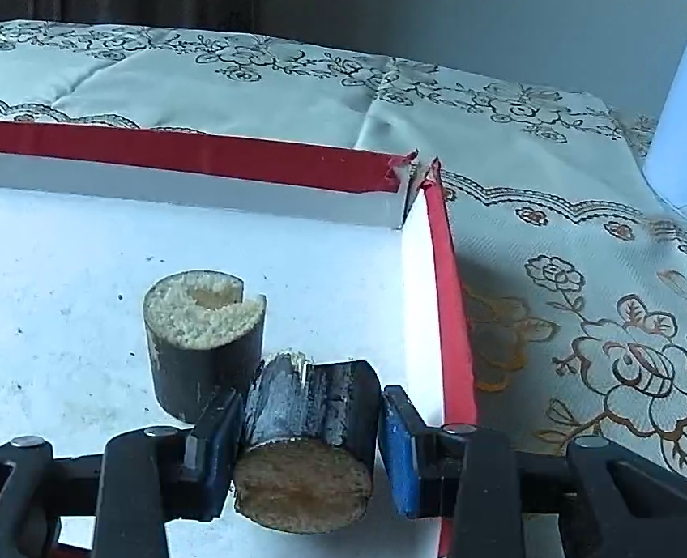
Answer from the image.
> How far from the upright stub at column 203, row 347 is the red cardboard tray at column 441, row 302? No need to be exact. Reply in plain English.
Straight-line distance, the red cardboard tray at column 441, row 302 to the upright stub at column 203, row 347: 8 centimetres.
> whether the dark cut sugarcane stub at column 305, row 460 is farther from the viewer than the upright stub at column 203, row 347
nope
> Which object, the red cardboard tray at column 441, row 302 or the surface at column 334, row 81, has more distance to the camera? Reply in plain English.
Of the red cardboard tray at column 441, row 302 and the surface at column 334, row 81, the one farther from the camera is the surface at column 334, row 81.
